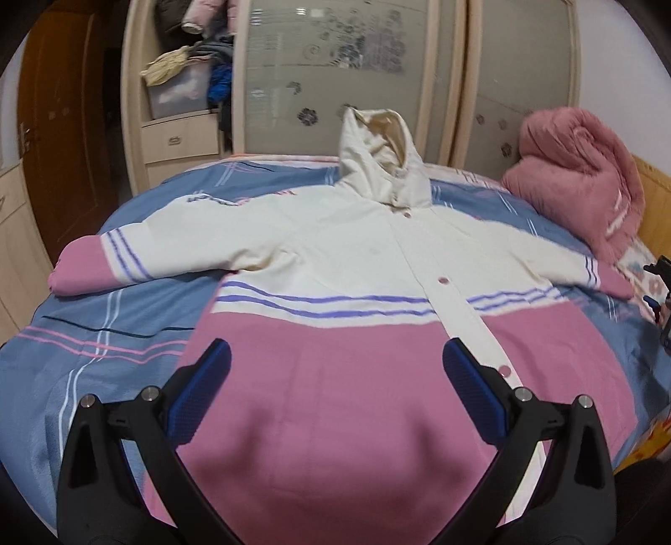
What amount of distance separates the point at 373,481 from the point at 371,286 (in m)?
0.23

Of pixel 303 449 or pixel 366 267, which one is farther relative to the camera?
pixel 366 267

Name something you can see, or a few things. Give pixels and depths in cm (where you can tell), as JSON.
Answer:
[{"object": "wardrobe", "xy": [377, 74], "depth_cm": 82.8}, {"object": "rolled pink quilt", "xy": [582, 189]}, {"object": "blue striped sheet", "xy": [92, 335]}]

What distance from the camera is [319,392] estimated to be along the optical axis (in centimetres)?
18.0

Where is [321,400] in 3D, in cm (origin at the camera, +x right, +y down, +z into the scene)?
(-1.1, 9.9, 17.4)

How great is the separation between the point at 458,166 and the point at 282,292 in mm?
1151

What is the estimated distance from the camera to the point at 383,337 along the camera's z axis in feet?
0.80

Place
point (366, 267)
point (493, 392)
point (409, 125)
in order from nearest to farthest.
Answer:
point (493, 392), point (366, 267), point (409, 125)

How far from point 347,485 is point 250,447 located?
0.07 metres

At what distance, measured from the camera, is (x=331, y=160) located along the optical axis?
951 mm

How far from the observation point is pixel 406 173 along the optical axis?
49.8 centimetres

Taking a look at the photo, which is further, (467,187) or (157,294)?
(467,187)

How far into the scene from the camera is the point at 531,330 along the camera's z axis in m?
0.25

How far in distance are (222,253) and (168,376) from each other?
0.532 feet

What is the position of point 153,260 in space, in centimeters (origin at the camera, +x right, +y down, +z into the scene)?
(-23.9, -0.8, 27.7)

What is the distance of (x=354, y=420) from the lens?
0.531 feet

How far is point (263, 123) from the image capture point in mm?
916

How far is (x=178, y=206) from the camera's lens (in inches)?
14.25
